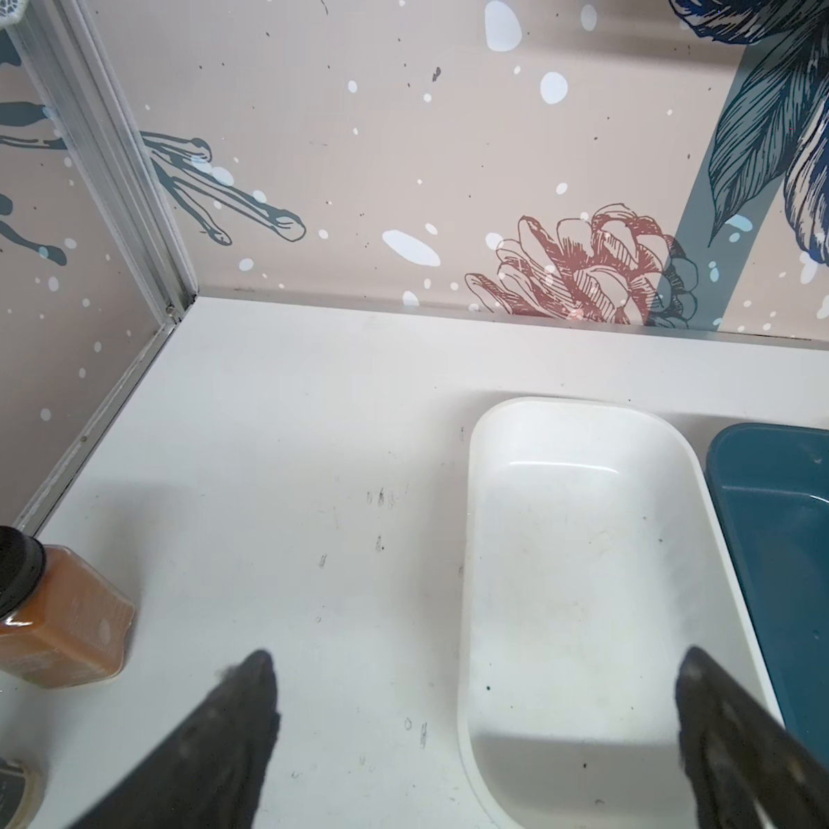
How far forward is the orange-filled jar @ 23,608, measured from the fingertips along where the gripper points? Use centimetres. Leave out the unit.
9.1
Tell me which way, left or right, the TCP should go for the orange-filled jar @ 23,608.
left
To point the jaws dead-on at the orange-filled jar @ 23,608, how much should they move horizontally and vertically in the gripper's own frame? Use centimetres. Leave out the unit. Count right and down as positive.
[-21.0, 8.9]
